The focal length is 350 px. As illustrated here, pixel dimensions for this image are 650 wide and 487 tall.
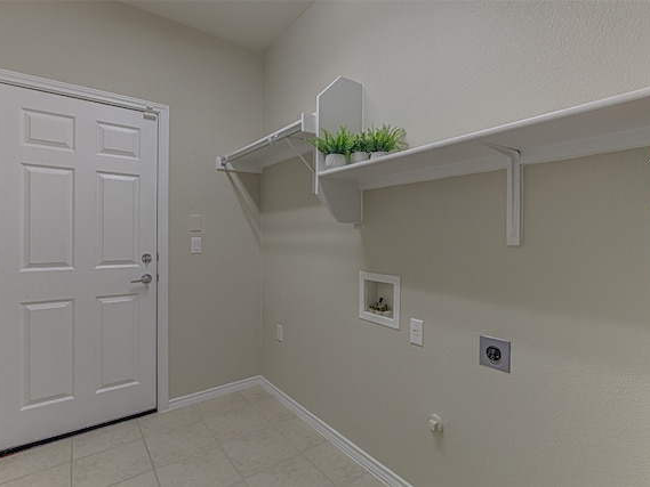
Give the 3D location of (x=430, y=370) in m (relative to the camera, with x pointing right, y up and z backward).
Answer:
(0.47, -0.57, -1.55)

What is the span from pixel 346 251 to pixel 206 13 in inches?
73.5

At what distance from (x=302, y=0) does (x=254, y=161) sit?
3.67ft

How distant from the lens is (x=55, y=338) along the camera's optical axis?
6.98 feet

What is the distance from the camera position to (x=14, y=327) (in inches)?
79.1

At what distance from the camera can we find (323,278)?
2.18 metres

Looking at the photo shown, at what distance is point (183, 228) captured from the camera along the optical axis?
2.54m

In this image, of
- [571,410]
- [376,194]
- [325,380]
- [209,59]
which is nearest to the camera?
[571,410]

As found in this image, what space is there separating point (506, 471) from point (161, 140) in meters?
2.64

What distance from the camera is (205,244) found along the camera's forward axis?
8.62 ft

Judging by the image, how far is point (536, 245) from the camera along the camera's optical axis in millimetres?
1194

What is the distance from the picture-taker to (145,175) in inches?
93.8

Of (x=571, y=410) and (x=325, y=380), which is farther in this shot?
(x=325, y=380)

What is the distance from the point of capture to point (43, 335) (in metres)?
2.10

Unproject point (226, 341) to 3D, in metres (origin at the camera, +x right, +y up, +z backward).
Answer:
(-0.76, -0.76, -2.73)

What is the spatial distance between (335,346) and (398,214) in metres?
0.91

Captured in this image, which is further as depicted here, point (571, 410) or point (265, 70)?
point (265, 70)

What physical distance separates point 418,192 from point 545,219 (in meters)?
0.55

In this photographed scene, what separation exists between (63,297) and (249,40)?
2188 mm

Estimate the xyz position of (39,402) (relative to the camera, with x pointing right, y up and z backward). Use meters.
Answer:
(-1.67, -0.93, -2.09)

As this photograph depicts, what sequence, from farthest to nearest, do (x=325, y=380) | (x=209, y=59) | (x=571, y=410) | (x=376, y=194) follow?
1. (x=209, y=59)
2. (x=325, y=380)
3. (x=376, y=194)
4. (x=571, y=410)

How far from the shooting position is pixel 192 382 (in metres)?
2.58

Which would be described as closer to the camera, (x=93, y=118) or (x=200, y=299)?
(x=93, y=118)
